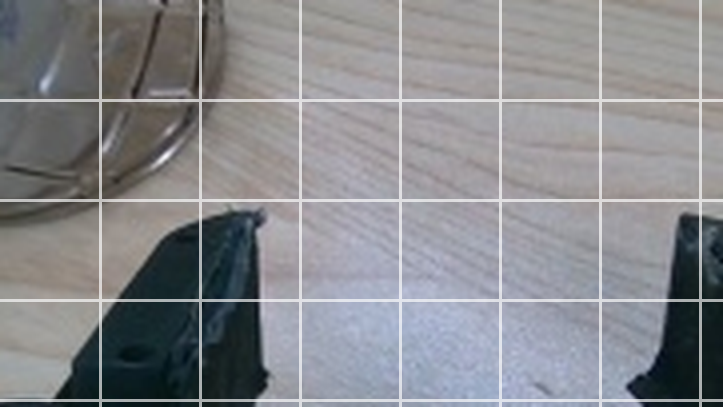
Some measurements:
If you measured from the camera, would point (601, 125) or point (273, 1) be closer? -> Point (601, 125).
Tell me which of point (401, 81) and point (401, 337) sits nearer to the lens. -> Point (401, 337).
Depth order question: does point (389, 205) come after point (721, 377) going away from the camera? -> Yes.
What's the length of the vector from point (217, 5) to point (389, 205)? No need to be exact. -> Roughly 5cm.
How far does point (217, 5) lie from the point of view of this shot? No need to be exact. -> Roughly 15cm.
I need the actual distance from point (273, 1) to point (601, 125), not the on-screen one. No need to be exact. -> Roughly 7cm.
